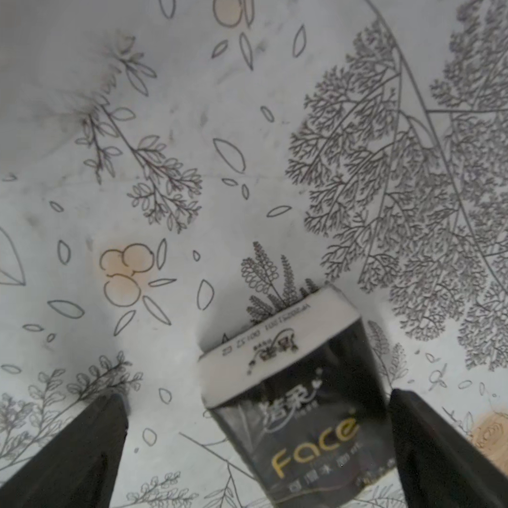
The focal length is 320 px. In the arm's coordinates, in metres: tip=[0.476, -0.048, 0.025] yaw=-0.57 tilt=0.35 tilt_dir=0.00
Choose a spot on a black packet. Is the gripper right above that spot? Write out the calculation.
Black packet: at (302, 406)
Spot straight below the gripper: (250, 405)
Error right in the image: about 0.011 m
Error up in the image: about 0.007 m
Image right, in the arm's axes = (cos(yaw), sin(yaw)) = (cos(-0.57), sin(-0.57)) = (0.842, -0.540)
Image up, in the arm's axes = (-sin(yaw), cos(yaw)) = (0.540, 0.842)
Move = error right * image right + error up * image up = 0.011 * (0.842, -0.540) + 0.007 * (0.540, 0.842) = (0.013, 0.000) m
New position = tip + move = (0.476, -0.048) + (0.013, 0.000) = (0.489, -0.048) m
Distance to move = sqrt(0.013^2 + 0.000^2) = 0.013 m
Lined up (within 0.02 m)? 0.013 < 0.02, so yes
